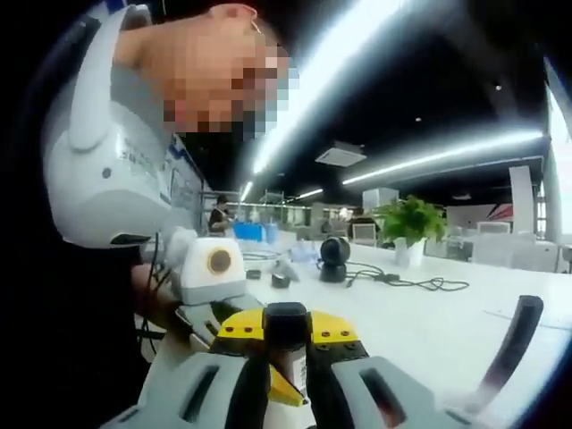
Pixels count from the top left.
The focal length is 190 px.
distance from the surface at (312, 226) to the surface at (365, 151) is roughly 9.0ft
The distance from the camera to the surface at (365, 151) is 12.0ft.
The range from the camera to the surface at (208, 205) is 15.9ft.
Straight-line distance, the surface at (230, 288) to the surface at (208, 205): 17.1ft.
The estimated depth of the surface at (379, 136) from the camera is 9.9ft.
